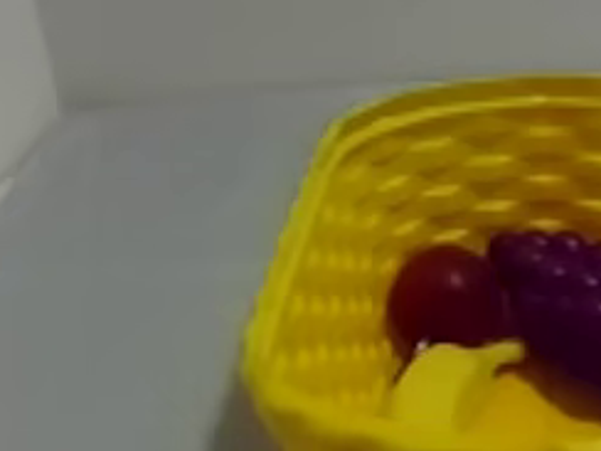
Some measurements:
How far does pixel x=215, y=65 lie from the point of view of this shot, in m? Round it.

0.73 metres

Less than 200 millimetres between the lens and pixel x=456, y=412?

no

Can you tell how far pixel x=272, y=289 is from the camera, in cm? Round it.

32 centimetres

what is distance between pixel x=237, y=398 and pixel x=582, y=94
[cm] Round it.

21 centimetres

